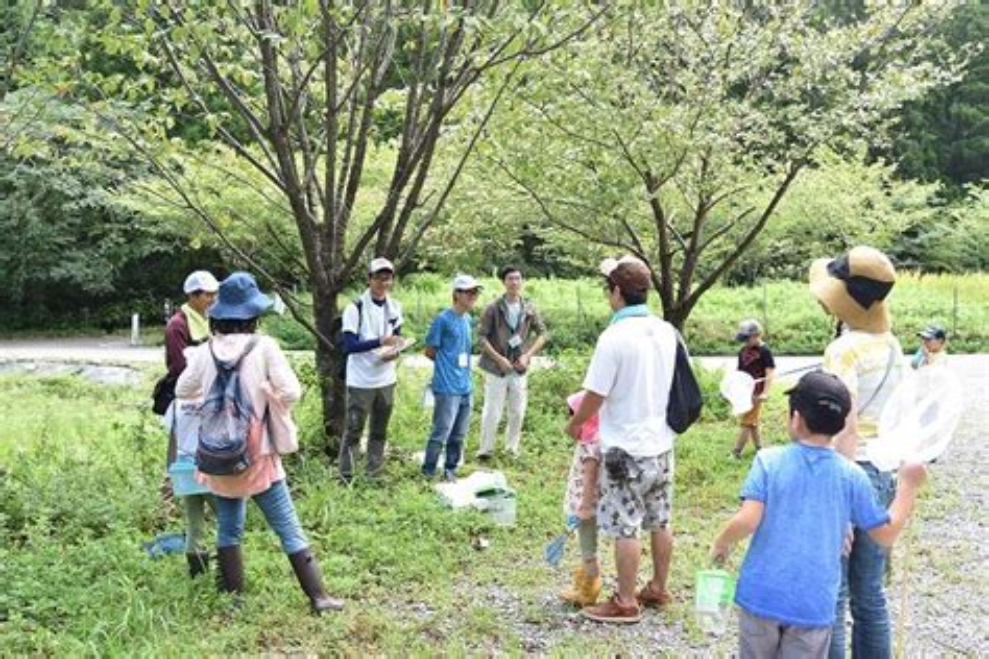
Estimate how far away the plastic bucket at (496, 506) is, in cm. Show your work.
Opposite edges: (477, 498), (515, 498)
Actual size: about 25.0 cm
Size in pixels = 515 - 477 = 38 px
Focal length: about 970 px
Distance = focal length * actual size / size in pixels = 970 * 25.0 / 38 = 638.2 cm
